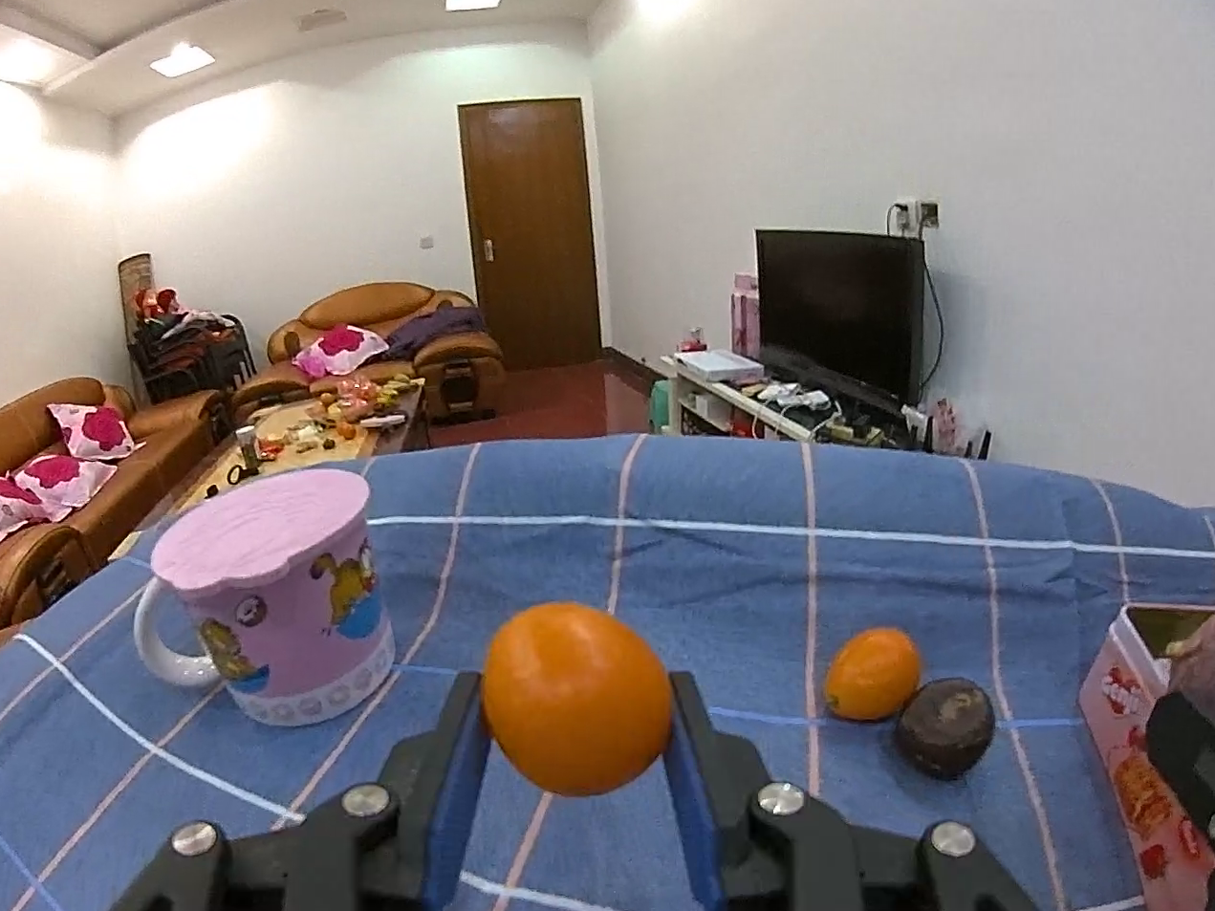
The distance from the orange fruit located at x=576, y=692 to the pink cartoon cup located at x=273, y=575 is 13.7 centimetres.
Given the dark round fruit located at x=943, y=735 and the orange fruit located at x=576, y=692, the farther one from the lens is the dark round fruit.
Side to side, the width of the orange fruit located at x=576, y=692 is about 3.7 centimetres.
